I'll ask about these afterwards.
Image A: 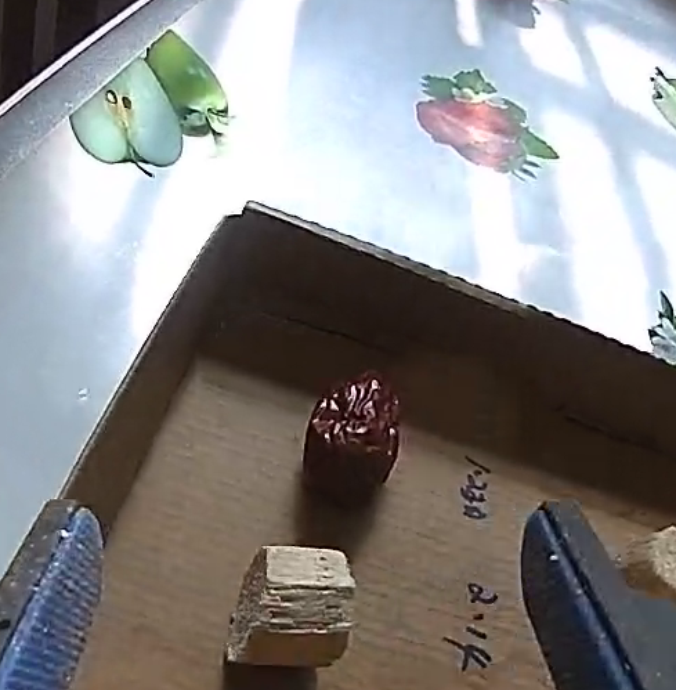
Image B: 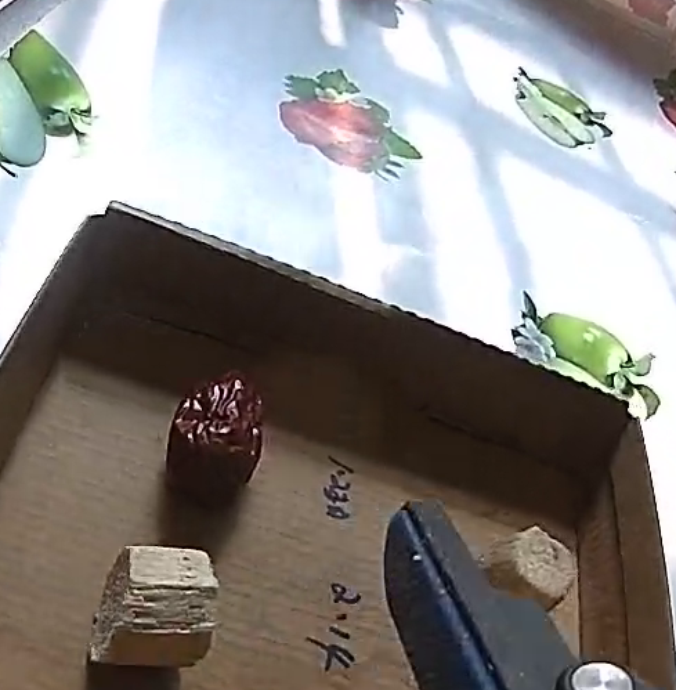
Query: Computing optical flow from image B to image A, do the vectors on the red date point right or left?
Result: right
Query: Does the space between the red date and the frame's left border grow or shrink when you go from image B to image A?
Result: grow
